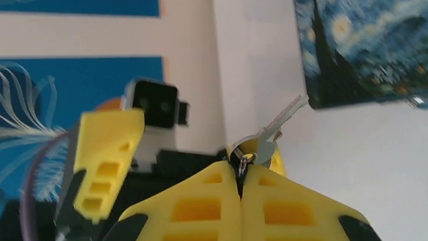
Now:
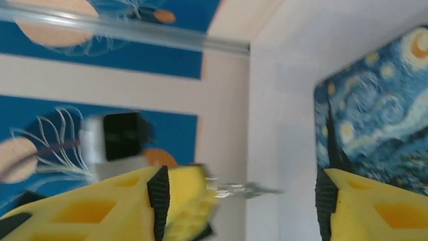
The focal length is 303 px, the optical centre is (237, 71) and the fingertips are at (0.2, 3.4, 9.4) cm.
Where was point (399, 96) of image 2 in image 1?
out of view
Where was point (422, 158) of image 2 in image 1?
out of view
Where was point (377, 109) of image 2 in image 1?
out of view
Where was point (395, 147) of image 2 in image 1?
[412, 28]
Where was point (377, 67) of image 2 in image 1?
out of view
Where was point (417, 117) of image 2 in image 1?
out of view
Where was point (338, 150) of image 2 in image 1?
[331, 53]
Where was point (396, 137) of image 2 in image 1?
[413, 14]
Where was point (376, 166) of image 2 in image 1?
[386, 59]
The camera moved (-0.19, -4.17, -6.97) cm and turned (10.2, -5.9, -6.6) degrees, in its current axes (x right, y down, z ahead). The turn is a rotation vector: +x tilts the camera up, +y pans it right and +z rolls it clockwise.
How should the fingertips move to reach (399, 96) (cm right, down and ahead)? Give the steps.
Same point in image 1: out of view, so can't triangulate
Depth ≈ 24.0 cm
Right of the camera ≈ 13.0 cm
Down from the camera ≈ 2.0 cm
Offset = (right, down, depth) - fingertips = (13.0, 2.0, 24.0) - (0.2, 3.4, 9.4) = (12.8, -1.4, 14.6) cm
Would closing now pinch that exact spot? no
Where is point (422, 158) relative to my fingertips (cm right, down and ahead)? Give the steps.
Same point in image 1: out of view, so can't triangulate
Depth ≈ 21.2 cm
Right of the camera ≈ 13.1 cm
Down from the camera ≈ 6.1 cm
Offset = (right, down, depth) - fingertips = (13.1, 6.1, 21.2) - (0.2, 3.4, 9.4) = (12.9, 2.7, 11.8) cm
Would closing now pinch that exact spot? no
